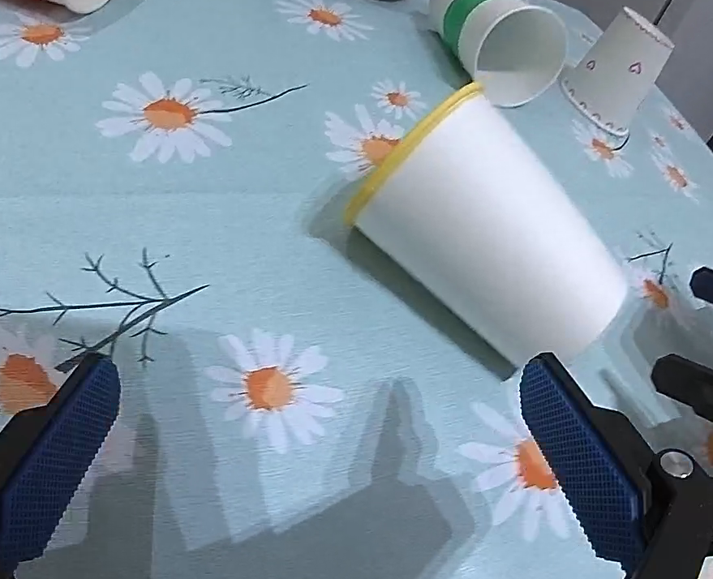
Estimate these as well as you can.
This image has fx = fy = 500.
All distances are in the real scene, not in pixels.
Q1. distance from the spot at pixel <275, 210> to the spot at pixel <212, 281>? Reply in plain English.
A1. Straight-line distance, the spot at pixel <275, 210> to the spot at pixel <212, 281>: 4.2 cm.

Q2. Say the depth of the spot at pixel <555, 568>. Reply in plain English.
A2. The z-distance from the camera to the spot at pixel <555, 568> is 14.6 cm.

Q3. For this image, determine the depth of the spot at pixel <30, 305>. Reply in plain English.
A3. The spot at pixel <30, 305> is at a depth of 13.2 cm.

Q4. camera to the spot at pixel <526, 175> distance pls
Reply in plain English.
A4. The spot at pixel <526, 175> is at a depth of 15.4 cm.

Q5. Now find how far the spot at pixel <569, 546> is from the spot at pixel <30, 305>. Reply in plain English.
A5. Straight-line distance, the spot at pixel <30, 305> to the spot at pixel <569, 546>: 19.9 cm.

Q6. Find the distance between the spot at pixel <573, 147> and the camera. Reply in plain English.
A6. The distance between the lens and the spot at pixel <573, 147> is 31.3 cm.

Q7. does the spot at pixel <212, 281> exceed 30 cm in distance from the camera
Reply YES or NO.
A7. NO.

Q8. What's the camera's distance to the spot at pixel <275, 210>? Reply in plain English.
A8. Looking through the camera, the spot at pixel <275, 210> is about 18.9 cm away.

